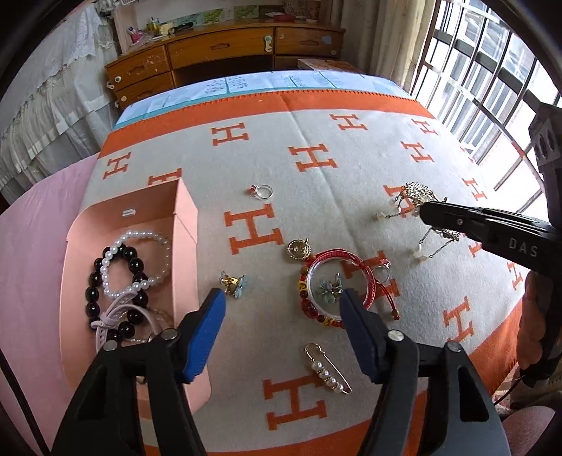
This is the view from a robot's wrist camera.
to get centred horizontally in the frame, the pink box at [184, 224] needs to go right.
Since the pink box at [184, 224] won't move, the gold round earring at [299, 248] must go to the left in the image to meet it.
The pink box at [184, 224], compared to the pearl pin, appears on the left side in the image.
